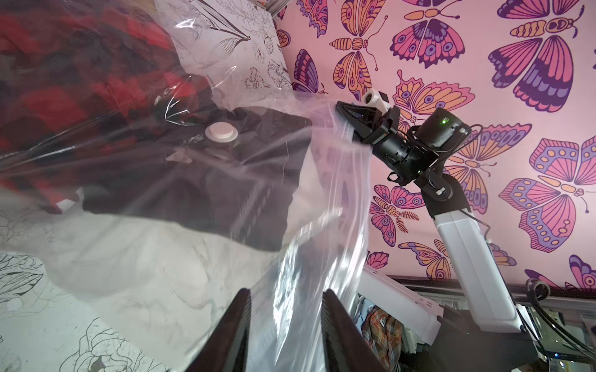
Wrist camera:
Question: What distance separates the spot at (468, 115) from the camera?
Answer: It's about 53.8 cm away.

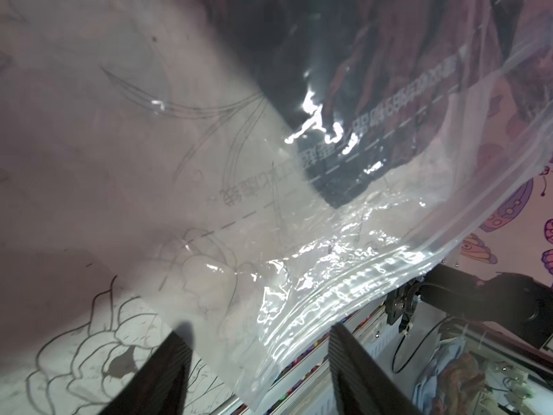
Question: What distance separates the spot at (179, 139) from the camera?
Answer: It's about 10.6 cm away.

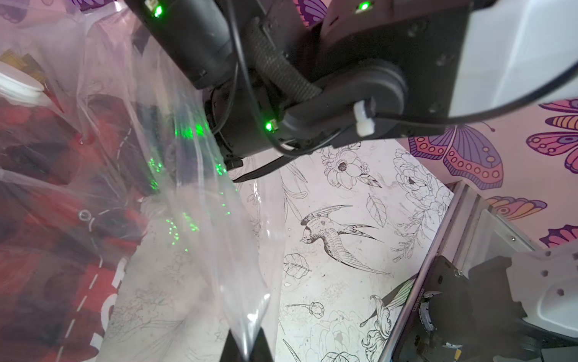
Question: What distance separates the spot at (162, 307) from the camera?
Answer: It's about 27.3 cm away.

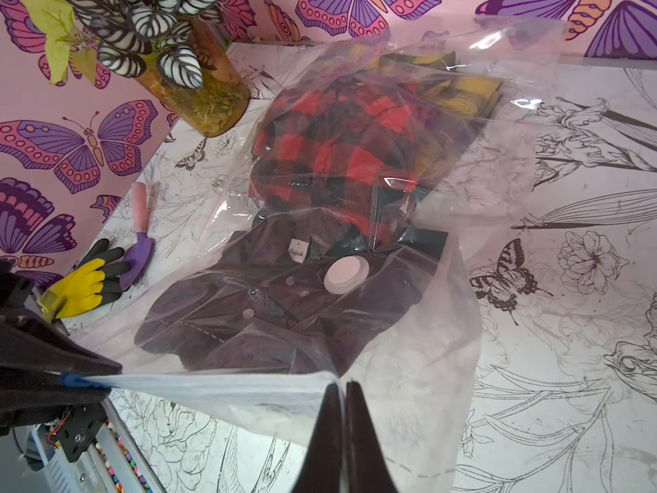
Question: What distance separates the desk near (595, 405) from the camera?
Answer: It's about 23.4 cm away.

